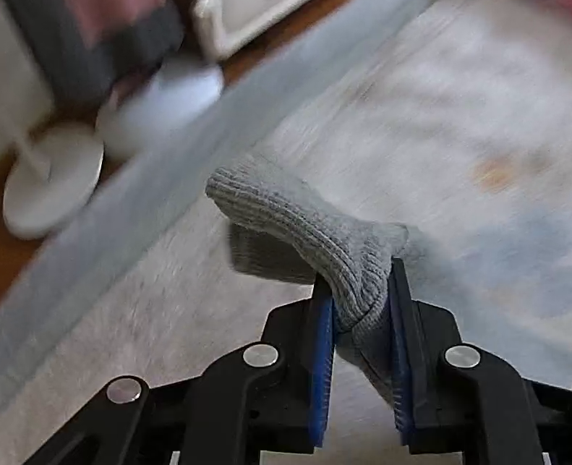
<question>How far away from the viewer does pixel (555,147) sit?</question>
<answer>Its depth is about 32.1cm.</answer>
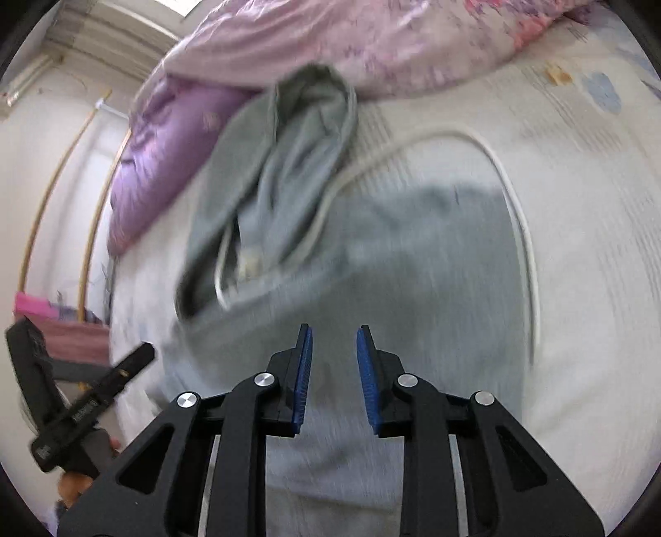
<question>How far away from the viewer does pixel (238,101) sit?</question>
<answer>Its depth is about 33.6cm.</answer>
